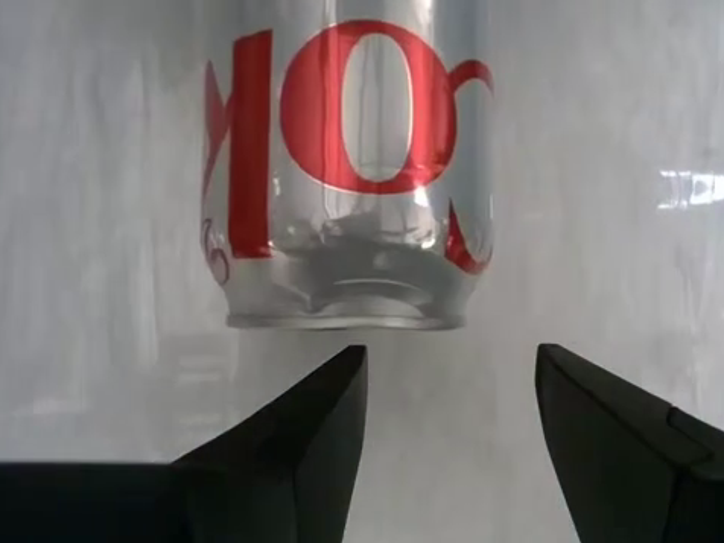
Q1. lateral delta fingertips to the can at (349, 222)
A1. Left by 1.9 centimeters

